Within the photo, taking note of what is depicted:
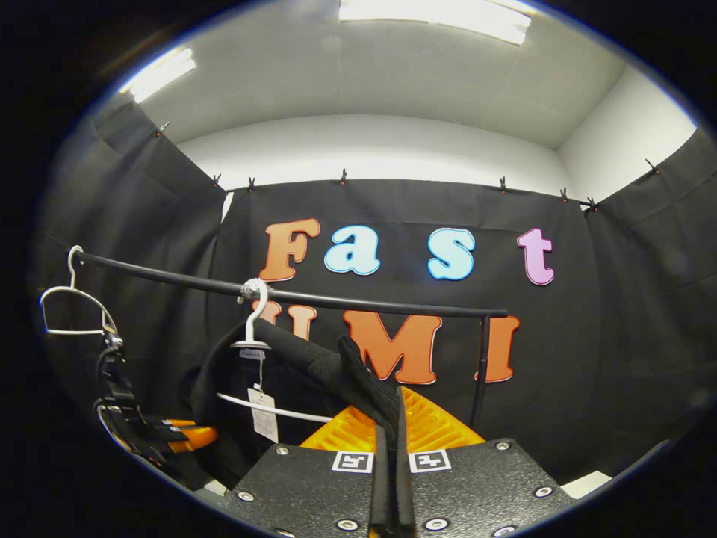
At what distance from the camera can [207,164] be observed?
7.687 feet

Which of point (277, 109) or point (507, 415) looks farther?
point (277, 109)

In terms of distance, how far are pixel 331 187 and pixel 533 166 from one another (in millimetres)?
2474

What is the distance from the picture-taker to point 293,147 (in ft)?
7.029

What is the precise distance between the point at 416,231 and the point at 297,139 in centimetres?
205.1

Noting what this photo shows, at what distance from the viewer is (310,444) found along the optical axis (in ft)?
0.252

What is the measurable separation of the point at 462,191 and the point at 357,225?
591 millimetres

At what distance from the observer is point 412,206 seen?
3.645ft

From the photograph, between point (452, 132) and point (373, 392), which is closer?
point (373, 392)

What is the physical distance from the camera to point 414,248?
1.009 meters

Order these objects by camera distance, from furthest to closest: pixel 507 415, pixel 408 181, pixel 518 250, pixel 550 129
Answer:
pixel 550 129 → pixel 408 181 → pixel 518 250 → pixel 507 415

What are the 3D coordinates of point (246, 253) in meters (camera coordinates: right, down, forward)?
(-0.616, -0.096, 1.197)

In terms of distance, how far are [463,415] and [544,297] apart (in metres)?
0.672

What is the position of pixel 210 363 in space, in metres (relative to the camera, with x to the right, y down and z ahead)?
(-0.244, 0.166, 0.299)

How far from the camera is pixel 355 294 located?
38.73 inches

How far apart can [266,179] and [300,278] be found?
0.897m

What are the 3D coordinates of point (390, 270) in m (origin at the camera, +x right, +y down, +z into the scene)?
(0.136, 0.009, 0.990)

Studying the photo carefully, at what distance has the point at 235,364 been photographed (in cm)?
31.9

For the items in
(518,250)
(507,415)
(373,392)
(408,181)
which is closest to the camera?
(373,392)

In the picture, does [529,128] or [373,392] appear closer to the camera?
[373,392]

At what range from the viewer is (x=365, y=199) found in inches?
46.60

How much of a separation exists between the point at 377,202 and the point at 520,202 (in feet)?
2.543

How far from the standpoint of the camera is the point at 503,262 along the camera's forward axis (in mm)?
899
